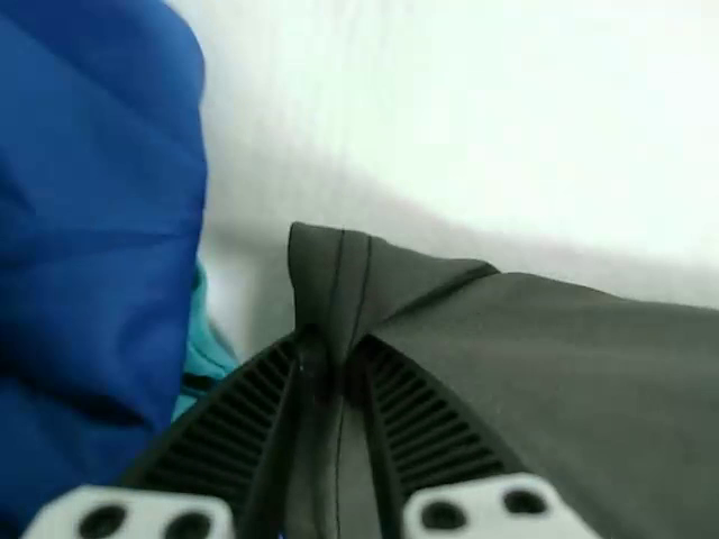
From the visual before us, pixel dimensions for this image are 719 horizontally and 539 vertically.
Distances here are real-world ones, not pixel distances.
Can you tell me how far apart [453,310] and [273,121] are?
0.070 metres

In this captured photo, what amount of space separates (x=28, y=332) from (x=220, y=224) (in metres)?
0.053

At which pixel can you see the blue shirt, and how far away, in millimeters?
(90, 225), 110 millimeters

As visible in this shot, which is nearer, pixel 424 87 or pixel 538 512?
pixel 538 512

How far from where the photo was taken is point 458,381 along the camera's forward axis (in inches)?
5.73

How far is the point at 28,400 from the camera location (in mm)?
112

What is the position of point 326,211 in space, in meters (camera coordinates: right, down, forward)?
(-0.009, -0.016, 0.142)

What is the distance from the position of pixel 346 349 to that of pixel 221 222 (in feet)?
0.166

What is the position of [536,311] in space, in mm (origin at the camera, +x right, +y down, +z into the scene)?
(50, 12, 143)

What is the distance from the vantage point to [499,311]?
0.466 feet

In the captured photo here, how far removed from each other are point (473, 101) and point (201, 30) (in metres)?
0.072

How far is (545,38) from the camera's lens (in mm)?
131

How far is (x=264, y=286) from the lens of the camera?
0.148m

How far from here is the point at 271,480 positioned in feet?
0.295

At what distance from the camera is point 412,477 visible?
82 mm

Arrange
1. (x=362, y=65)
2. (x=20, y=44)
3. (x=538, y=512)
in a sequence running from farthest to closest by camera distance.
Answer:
(x=362, y=65) → (x=20, y=44) → (x=538, y=512)

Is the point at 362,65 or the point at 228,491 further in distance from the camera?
the point at 362,65

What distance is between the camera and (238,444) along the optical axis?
0.090 m
